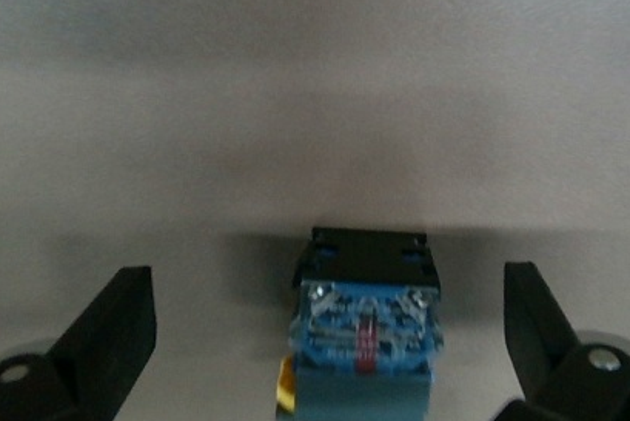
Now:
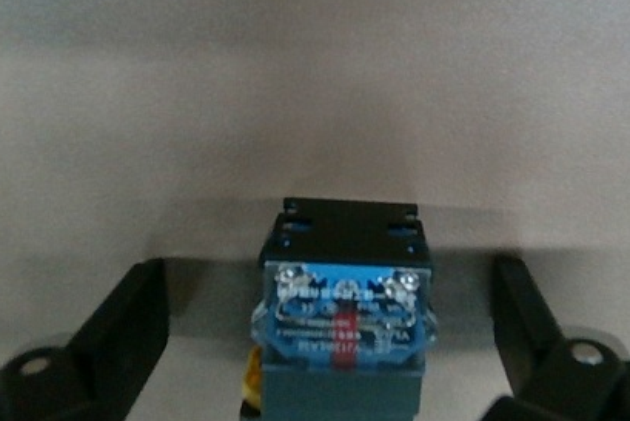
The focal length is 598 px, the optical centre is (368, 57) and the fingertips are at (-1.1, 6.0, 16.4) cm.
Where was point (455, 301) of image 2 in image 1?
[455, 276]
